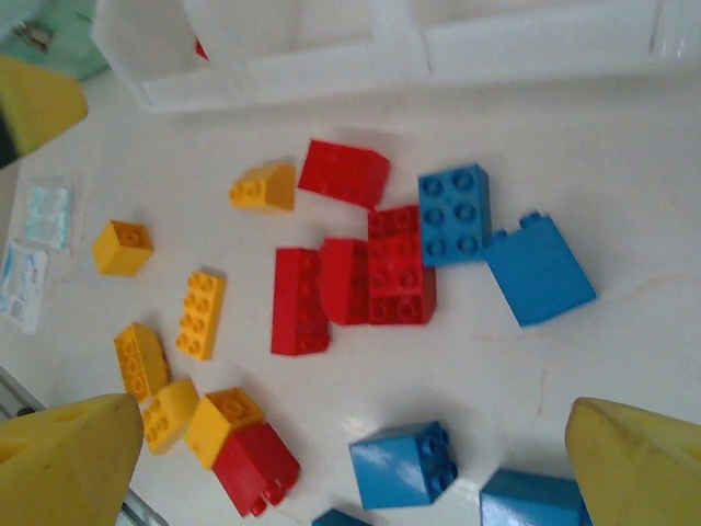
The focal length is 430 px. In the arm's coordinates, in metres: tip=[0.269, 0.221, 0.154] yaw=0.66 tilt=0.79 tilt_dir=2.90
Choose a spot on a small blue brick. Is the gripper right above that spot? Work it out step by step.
Small blue brick: pixel (539, 274)
Spot straight below the gripper: (504, 362)
Offset right in the image ~ 0.023 m
Offset up in the image ~ 0.041 m
Image right, in the arm's axes = (cos(yaw), sin(yaw)) = (cos(0.66), sin(0.66)) = (0.790, 0.613)
Image up, in the arm's axes = (-sin(yaw), cos(yaw)) = (-0.613, 0.790)
Move = offset right * image right + offset up * image up = 0.023 * (0.790, 0.613) + 0.041 * (-0.613, 0.790) = (-0.007, 0.046) m
New position = tip + move = (0.269, 0.221) + (-0.007, 0.046) = (0.262, 0.267) m
Length of the move = sqrt((-0.007)**2 + 0.046**2) = 0.047 m
Lined up (within 0.02 m)? 0.047 >= 0.02, so no
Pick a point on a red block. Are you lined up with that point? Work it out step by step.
Red block: pixel (352, 174)
Spot straight below the gripper: (504, 362)
Offset right in the image ~ -0.075 m
Offset up in the image ~ 0.102 m
Image right, in the arm's axes = (cos(yaw), sin(yaw)) = (cos(0.66), sin(0.66)) = (0.790, 0.613)
Image up, in the arm's axes = (-sin(yaw), cos(yaw)) = (-0.613, 0.790)
Move = offset right * image right + offset up * image up = -0.075 * (0.790, 0.613) + 0.102 * (-0.613, 0.790) = (-0.122, 0.035) m
New position = tip + move = (0.269, 0.221) + (-0.122, 0.035) = (0.147, 0.256) m
Length of the move = sqrt((-0.122)**2 + 0.035**2) = 0.127 m
Lined up (within 0.02 m)? 0.127 >= 0.02, so no
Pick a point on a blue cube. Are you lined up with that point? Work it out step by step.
Blue cube: pixel (405, 468)
Spot straight below the gripper: (504, 362)
Offset right in the image ~ -0.040 m
Offset up in the image ~ -0.049 m
Image right, in the arm's axes = (cos(yaw), sin(yaw)) = (cos(0.66), sin(0.66)) = (0.790, 0.613)
Image up, in the arm's axes = (-sin(yaw), cos(yaw)) = (-0.613, 0.790)
Move = offset right * image right + offset up * image up = -0.040 * (0.790, 0.613) + (-0.049) * (-0.613, 0.790) = (-0.002, -0.063) m
New position = tip + move = (0.269, 0.221) + (-0.002, -0.063) = (0.267, 0.158) m
Length of the move = sqrt((-0.002)**2 + (-0.063)**2) = 0.063 m
Lined up (within 0.02 m)? 0.063 >= 0.02, so no
